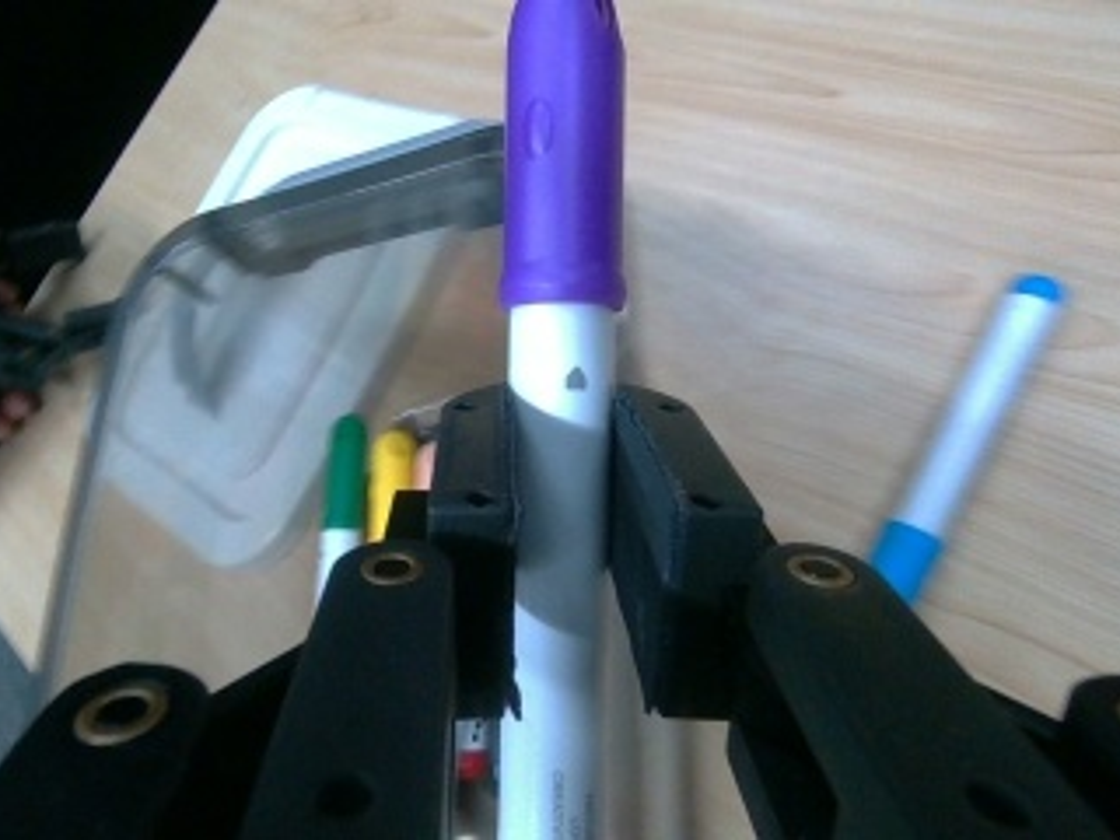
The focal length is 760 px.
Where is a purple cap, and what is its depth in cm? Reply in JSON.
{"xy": [565, 57], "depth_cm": 9.8}
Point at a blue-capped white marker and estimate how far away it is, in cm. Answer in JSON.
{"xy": [911, 540], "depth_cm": 22.5}
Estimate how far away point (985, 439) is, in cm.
23.1
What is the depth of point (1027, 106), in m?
0.261
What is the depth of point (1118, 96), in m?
0.250
